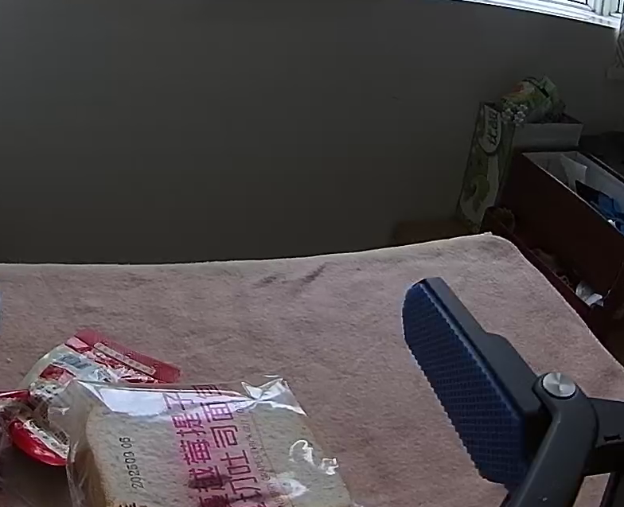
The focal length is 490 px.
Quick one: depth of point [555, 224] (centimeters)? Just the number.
73.3

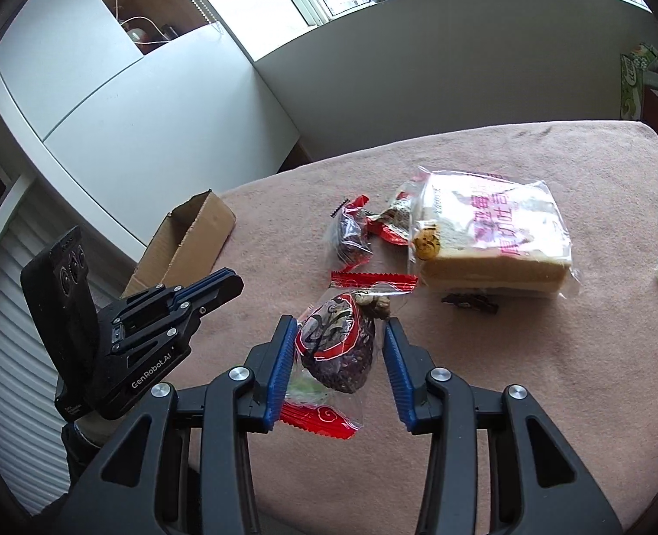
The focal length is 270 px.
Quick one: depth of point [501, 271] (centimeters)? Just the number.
12.8

